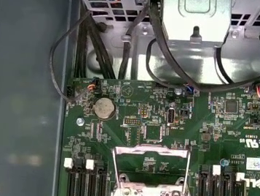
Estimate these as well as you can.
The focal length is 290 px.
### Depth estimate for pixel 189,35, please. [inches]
Maybe 8.1 in.

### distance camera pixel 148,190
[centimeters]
It's 25.9 cm away.

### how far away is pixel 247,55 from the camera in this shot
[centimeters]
Close to 29.3 cm.

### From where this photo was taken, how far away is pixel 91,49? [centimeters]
That's 31.7 cm.

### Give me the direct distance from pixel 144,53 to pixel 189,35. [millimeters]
Somewhere around 104 mm.

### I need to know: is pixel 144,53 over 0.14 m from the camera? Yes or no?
Yes.

